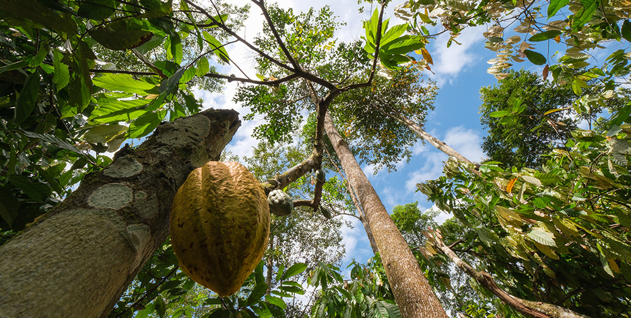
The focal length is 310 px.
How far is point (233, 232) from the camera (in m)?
1.042
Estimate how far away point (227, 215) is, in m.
1.054
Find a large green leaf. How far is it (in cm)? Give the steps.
Position in the image: (124, 84)
Edge pixels: (92, 79), (156, 89)
Apparent span = sqrt((156 - 92)^2 + (89 - 79)^2) = 65 px
Actual span: about 25.0 cm
Distance from the camera = focal length * actual span / apparent span = 310 * 25.0 / 65 = 119.2 cm
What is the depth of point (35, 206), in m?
1.362
